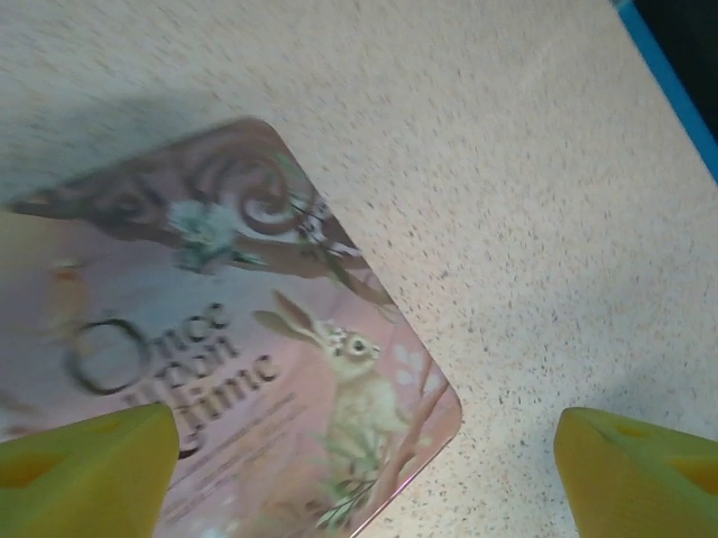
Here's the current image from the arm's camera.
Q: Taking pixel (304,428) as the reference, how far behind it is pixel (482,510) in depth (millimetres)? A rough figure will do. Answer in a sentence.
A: With pixel (304,428) set to zero depth, pixel (482,510) sits at 104 millimetres.
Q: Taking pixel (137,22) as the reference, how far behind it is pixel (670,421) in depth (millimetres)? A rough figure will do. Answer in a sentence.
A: With pixel (137,22) set to zero depth, pixel (670,421) sits at 53 millimetres.
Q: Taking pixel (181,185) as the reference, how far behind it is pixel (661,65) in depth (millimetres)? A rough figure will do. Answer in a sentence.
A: With pixel (181,185) set to zero depth, pixel (661,65) sits at 360 millimetres.
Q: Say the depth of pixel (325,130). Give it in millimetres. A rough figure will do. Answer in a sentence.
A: Pixel (325,130) lies at roughly 326 millimetres from the camera.
